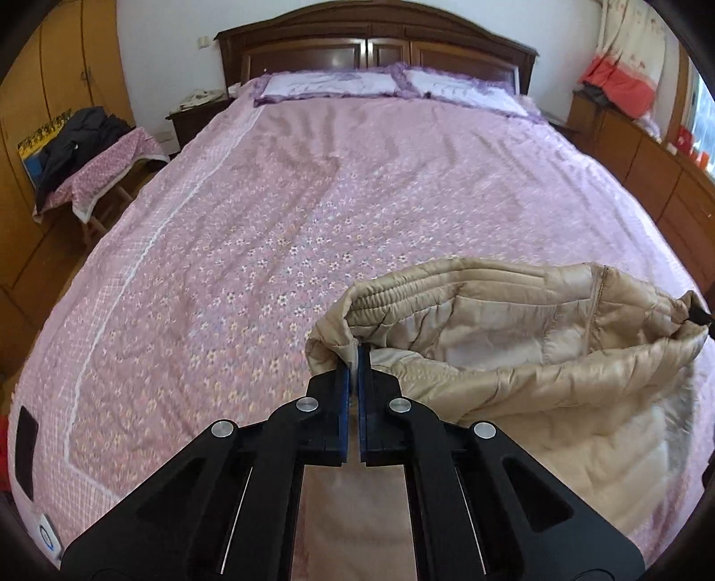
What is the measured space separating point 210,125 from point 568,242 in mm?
1127

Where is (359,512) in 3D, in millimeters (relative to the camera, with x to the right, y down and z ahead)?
(4, 167, 157)

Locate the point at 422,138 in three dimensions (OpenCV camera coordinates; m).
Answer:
(0.175, -0.379, 0.609)

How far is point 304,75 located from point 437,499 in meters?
1.54

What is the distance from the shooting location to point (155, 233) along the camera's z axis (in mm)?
385

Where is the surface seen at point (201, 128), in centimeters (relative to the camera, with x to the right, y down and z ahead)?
(-84.7, -89.4, 117.8)

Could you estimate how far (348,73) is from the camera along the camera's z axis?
3.539 feet

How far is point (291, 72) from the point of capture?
45.19 inches

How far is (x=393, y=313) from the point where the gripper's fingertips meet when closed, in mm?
33

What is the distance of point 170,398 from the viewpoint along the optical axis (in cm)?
20.7

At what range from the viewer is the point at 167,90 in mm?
1143

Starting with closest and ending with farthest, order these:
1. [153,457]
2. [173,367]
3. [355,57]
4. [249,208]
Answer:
[153,457] → [173,367] → [249,208] → [355,57]

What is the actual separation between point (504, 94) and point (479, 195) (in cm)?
135.8

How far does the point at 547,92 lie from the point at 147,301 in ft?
8.41

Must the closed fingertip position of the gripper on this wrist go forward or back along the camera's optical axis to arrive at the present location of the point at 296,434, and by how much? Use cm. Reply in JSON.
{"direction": "back", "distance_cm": 6.8}

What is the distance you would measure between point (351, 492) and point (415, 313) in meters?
0.15

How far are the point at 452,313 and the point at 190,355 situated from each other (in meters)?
0.24

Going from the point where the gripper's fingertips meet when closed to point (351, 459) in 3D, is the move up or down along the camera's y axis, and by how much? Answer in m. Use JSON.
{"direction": "down", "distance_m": 0.098}

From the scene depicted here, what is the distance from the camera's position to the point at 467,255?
33.5 cm

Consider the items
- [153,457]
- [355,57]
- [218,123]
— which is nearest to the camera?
[153,457]

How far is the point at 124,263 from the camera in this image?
337mm

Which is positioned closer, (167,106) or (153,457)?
(153,457)

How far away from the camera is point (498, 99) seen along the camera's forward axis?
106.0 centimetres

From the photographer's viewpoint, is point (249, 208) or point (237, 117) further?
point (237, 117)

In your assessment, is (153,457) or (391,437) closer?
(391,437)

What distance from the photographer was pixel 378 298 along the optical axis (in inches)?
5.37

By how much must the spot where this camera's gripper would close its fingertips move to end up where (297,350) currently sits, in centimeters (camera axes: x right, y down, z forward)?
(-5.2, 2.2, 11.9)
